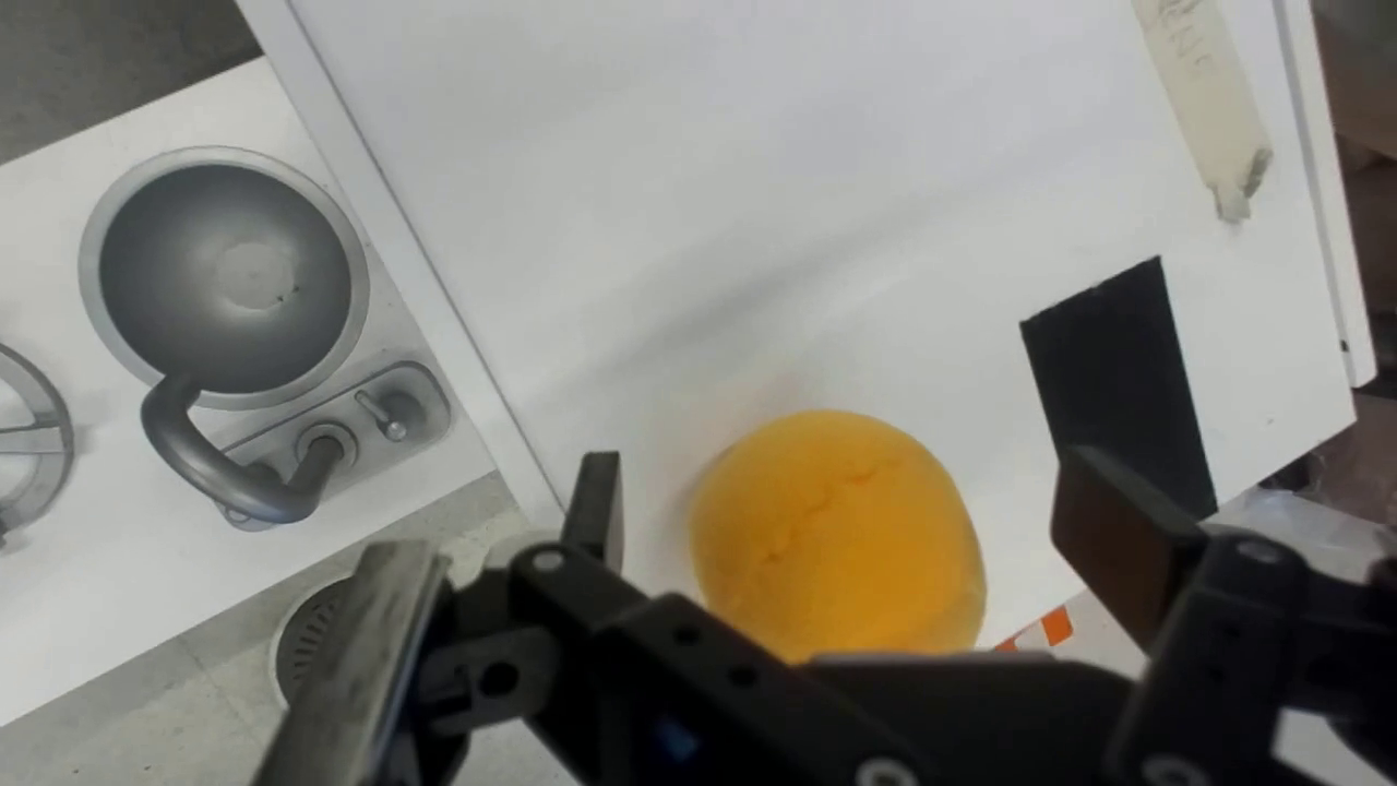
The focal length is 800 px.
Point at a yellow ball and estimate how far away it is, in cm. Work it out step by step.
Location: (832, 533)
Edge pixels: (691, 543), (970, 525)
Size in the image = √((970 − 691)² + (543 − 525)²) = 280 px
Real size ≈ 6.2 cm
Distance = focal length × real size / size in the image = 800 × 6.2 / 280 = 17.7 cm
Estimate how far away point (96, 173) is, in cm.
48.5
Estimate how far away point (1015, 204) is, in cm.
21.9
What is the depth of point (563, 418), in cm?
19.8
